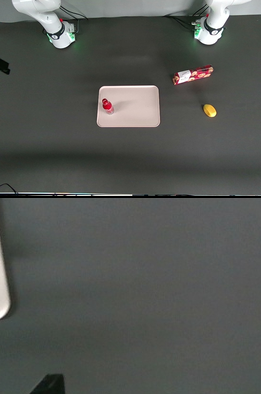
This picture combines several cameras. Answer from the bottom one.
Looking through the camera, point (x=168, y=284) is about sixty-three centimetres away.
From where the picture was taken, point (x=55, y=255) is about sixty-four centimetres away.
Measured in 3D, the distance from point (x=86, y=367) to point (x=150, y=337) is thirteen centimetres.
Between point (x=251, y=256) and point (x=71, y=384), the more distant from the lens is point (x=71, y=384).
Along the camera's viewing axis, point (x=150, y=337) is sixty-seven centimetres out.
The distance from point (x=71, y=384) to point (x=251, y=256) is thirty-nine centimetres.
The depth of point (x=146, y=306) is sixty-five centimetres.
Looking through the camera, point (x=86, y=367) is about seventy centimetres away.
